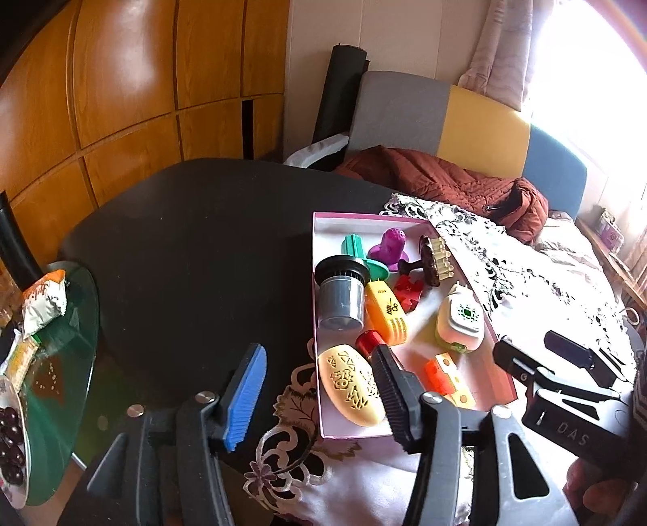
Given 40 cm, is the grey cup seen at (339, 299) nearer the camera than that?
Yes
depth of the rust-coloured jacket seen at (452, 178)
Use a full sentence.
The rust-coloured jacket seen at (452, 178) has a depth from the camera of 70 cm.
In this image, is the cream oval case seen at (350, 384) over 43 cm away from the camera?
No
Which sits closer to the camera, pixel (295, 346) or the black table seen at (194, 226), in this frame? Use a full sentence.
Looking at pixel (295, 346) and the black table seen at (194, 226), what sits nearer the lens is pixel (295, 346).
Which is at a greater distance from the camera, the pink-rimmed white box seen at (404, 219) or pixel (144, 380)? Use a full sentence.
Seen from the camera, of the pink-rimmed white box seen at (404, 219) and pixel (144, 380) the further one is the pink-rimmed white box seen at (404, 219).
what is distance of the green-and-white plug-in seen at (461, 321) to the camera
Use a full sentence.
From the viewpoint of this photo, the green-and-white plug-in seen at (461, 321) is 20 cm away.
